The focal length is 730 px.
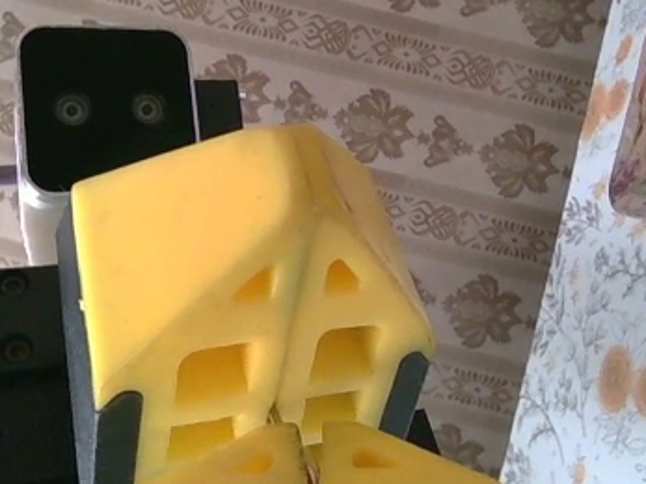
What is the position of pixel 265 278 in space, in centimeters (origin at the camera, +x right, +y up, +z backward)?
(-0.7, -0.4, -9.1)

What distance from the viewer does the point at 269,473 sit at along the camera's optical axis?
8.0 centimetres

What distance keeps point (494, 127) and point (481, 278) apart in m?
0.139

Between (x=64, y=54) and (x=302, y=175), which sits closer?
(x=302, y=175)

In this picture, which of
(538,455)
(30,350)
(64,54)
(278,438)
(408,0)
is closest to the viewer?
(278,438)

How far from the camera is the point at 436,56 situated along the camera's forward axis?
2.158 ft

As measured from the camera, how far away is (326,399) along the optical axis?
4.32 inches

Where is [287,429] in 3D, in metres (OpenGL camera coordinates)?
(-0.004, -0.023, -0.091)

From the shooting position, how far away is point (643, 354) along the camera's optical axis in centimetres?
41.7

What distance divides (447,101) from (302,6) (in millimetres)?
159

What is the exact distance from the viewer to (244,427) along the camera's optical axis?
0.338 ft

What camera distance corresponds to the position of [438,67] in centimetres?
65.9

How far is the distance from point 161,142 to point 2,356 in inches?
2.47

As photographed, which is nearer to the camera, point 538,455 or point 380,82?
point 538,455

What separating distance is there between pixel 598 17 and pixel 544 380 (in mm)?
339

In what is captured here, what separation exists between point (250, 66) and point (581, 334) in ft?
1.185

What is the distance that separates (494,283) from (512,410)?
118 millimetres

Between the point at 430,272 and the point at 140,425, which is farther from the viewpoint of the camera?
the point at 430,272

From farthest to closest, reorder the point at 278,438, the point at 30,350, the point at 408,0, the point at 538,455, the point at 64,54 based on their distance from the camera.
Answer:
the point at 408,0 → the point at 538,455 → the point at 64,54 → the point at 30,350 → the point at 278,438

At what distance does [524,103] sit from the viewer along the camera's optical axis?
0.664 metres

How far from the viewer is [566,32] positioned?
2.163 feet

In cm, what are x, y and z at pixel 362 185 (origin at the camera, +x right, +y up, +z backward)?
(0.5, 0.8, -10.3)

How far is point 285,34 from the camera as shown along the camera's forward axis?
0.652m
